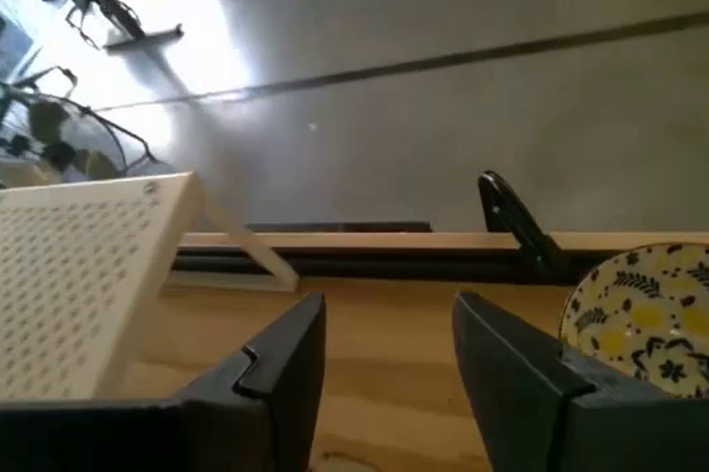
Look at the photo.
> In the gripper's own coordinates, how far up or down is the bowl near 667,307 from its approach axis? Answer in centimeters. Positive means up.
-7.2
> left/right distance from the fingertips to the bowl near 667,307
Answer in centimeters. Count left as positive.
-17.3
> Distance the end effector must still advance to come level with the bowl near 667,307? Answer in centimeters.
12.3
